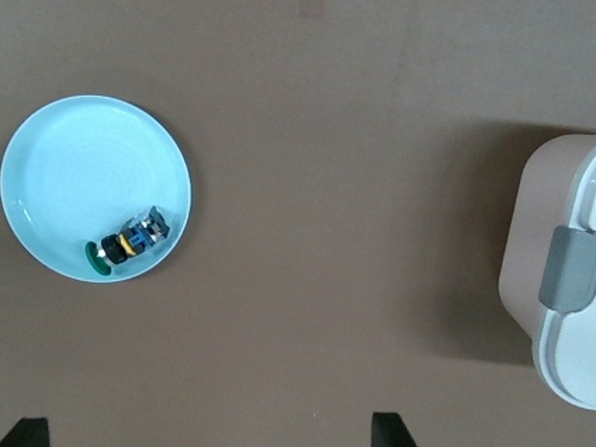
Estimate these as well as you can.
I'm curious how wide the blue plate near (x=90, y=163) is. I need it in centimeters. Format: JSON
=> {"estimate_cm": 18.6}
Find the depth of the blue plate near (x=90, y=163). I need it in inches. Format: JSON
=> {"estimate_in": 21.3}
